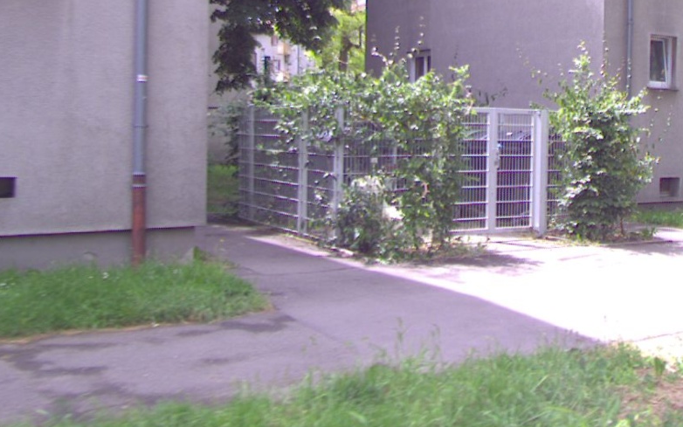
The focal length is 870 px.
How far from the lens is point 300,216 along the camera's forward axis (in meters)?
11.3

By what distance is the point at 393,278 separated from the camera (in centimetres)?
812

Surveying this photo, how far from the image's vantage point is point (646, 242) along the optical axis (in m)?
11.0

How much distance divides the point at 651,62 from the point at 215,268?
36.0ft

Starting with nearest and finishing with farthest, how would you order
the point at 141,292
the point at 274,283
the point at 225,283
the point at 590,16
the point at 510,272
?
1. the point at 141,292
2. the point at 225,283
3. the point at 274,283
4. the point at 510,272
5. the point at 590,16

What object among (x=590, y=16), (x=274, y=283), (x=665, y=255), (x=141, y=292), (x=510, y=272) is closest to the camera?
(x=141, y=292)

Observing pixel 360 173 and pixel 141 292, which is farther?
pixel 360 173

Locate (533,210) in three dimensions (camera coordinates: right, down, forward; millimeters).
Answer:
(2621, -45, 11628)

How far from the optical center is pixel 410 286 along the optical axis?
7.69 m

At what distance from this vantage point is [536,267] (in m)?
8.97

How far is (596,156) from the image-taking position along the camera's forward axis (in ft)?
36.0

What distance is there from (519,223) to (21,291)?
8560 mm

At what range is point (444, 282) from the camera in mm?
7933

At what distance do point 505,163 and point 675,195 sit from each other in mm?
6516

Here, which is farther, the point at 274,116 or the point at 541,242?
the point at 274,116

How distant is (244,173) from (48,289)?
695 centimetres

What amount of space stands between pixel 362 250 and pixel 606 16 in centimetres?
770

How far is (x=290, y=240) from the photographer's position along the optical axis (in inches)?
442

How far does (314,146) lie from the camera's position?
10274 millimetres

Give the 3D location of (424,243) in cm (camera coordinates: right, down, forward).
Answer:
(104, 35, 1068)

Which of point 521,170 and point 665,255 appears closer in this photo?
point 665,255

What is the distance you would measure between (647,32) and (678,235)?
16.8 ft

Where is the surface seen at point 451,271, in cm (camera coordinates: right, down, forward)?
(112, 55, 872)
